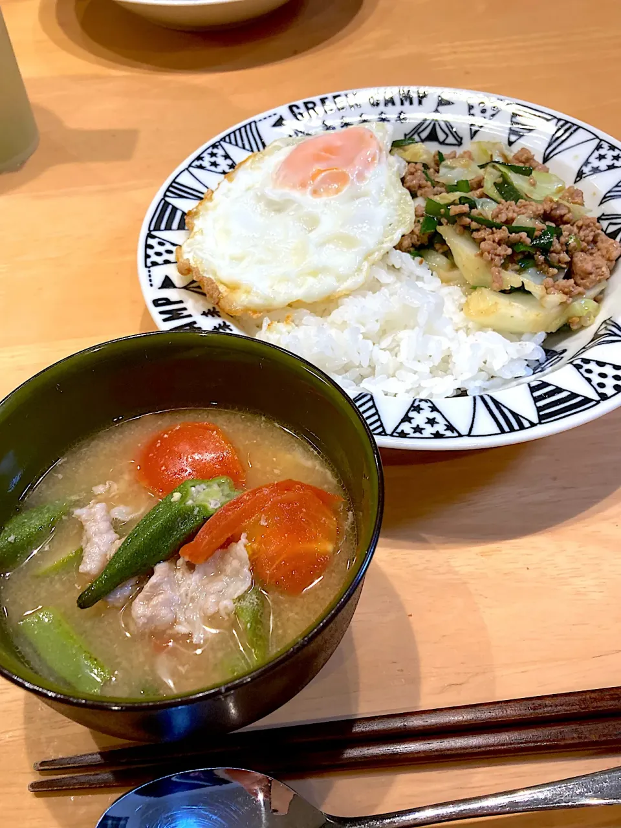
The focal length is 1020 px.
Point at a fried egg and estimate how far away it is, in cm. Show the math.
Location: (298, 221)
Opposite edges: (195, 277), (401, 163)
Size in pixels = √((401 − 195)² + (277 − 163)²) = 235 px
True size ≈ 11.1 cm
Depth = focal length × true size ÷ size in pixels = 1020 × 11.1 ÷ 235 = 48.2 cm
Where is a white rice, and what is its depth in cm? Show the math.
Location: (403, 337)
Opposite edges: (259, 319), (543, 354)
Size in pixels = √((543 − 259)² + (354 − 319)²) = 286 px
True size ≈ 12.7 cm
Depth = focal length × true size ÷ size in pixels = 1020 × 12.7 ÷ 286 = 45.3 cm
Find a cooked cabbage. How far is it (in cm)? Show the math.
Location: (515, 312)
Opposite edges: (464, 305), (576, 315)
Size in pixels = √((576 − 464)² + (315 − 305)²) = 112 px
True size ≈ 5.1 cm
Depth = focal length × true size ÷ size in pixels = 1020 × 5.1 ÷ 112 = 46.4 cm
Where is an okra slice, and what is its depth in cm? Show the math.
Location: (160, 533)
Opposite edges: (77, 605), (227, 477)
Size in pixels = √((227 − 77)² + (605 − 477)²) = 197 px
True size ≈ 6.3 cm
Depth = focal length × true size ÷ size in pixels = 1020 × 6.3 ÷ 197 = 32.6 cm
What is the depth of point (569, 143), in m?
0.51
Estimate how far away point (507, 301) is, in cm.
46.2
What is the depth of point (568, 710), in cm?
33.6
